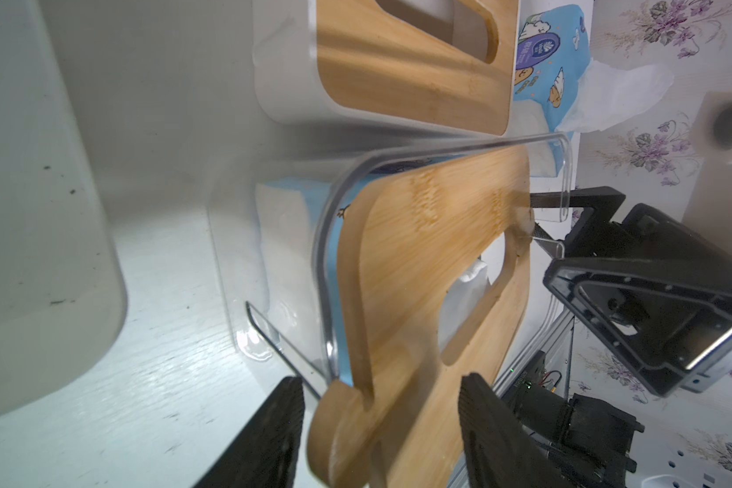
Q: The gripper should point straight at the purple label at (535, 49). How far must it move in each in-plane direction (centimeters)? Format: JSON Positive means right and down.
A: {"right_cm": 15.2, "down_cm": -9.8}
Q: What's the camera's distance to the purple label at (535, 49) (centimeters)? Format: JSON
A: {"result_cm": 29.8}
